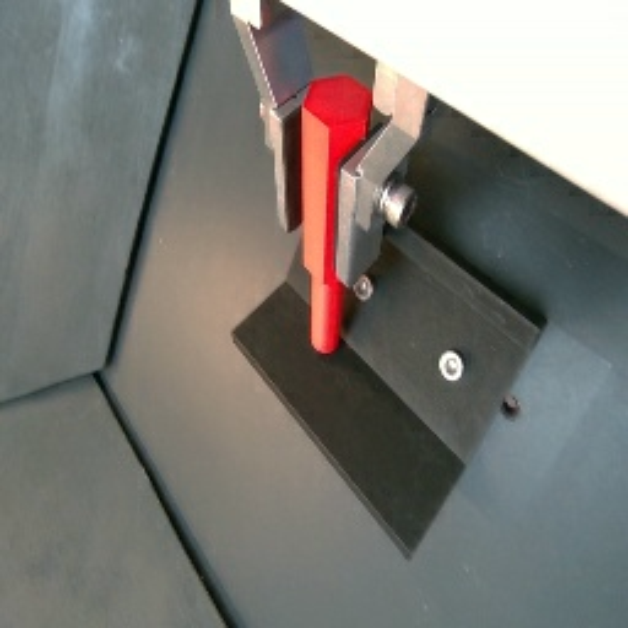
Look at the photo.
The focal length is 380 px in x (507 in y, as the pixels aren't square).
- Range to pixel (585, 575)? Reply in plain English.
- Around 151 mm.
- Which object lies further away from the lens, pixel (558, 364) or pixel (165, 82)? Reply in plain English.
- Probably pixel (165, 82).
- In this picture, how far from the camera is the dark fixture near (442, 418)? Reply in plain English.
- Around 175 mm.
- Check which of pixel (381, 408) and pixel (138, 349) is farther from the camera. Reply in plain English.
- Pixel (138, 349).
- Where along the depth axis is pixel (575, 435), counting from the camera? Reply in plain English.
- Approximately 152 mm.
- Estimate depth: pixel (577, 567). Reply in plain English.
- Close to 152 mm.
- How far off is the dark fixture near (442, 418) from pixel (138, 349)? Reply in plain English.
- Looks like 255 mm.
